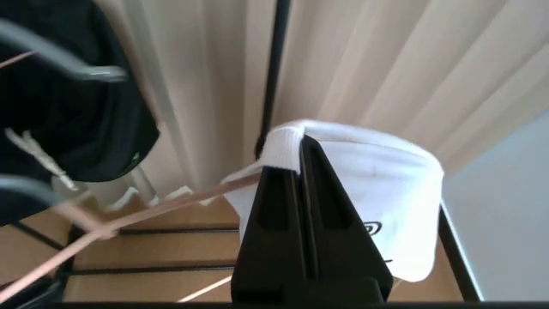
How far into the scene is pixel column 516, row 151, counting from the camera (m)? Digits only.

1.06

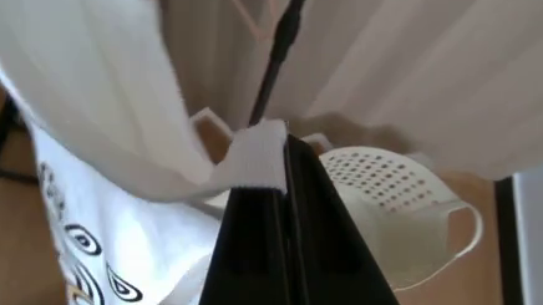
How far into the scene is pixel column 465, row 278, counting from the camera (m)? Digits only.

1.43

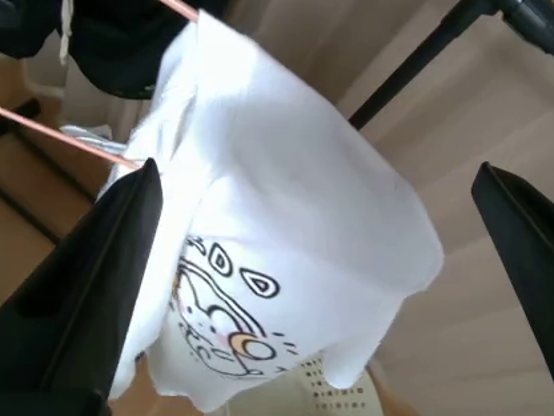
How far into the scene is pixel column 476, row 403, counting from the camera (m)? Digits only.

1.34

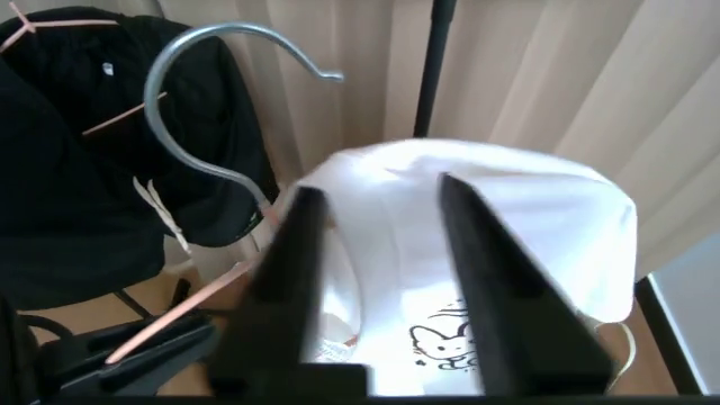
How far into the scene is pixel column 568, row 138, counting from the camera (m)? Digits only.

0.84

